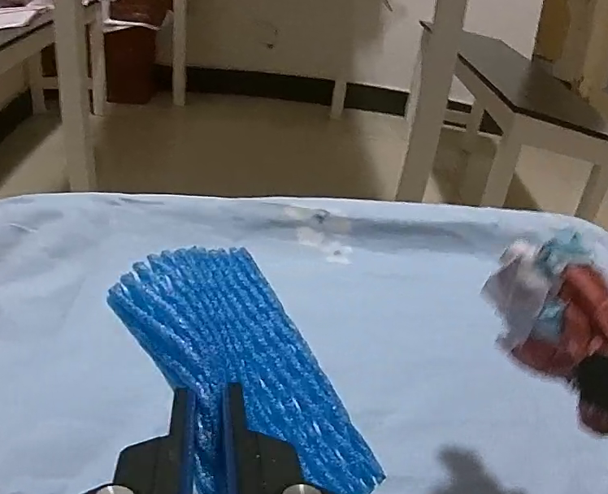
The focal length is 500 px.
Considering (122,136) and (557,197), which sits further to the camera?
(557,197)

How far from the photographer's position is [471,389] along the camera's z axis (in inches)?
10.71

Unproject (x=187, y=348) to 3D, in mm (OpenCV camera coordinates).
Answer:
(-30, 27, 126)

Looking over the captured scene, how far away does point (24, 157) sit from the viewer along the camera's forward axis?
135.6 cm

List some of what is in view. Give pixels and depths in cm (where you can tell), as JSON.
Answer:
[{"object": "wad", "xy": [554, 305], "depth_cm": 15.9}, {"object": "blue foam net sleeve", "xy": [246, 353]}, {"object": "light blue cloth", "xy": [409, 290], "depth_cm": 33.3}]

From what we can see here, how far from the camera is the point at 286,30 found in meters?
1.80

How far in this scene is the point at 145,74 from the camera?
1711 millimetres

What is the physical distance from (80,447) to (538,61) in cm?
353.8

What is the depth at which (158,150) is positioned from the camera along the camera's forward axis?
4.868ft

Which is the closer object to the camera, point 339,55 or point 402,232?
point 402,232

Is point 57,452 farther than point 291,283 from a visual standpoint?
No

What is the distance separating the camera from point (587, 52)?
9.377 feet

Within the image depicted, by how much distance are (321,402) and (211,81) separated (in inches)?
74.61

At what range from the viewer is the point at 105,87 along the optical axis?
165.2 cm

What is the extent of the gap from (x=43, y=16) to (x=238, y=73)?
2.821 ft

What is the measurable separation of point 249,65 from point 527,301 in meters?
1.88

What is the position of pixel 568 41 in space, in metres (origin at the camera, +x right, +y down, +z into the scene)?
(1.872, -1.387, 2.889)

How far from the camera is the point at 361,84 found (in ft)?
6.33
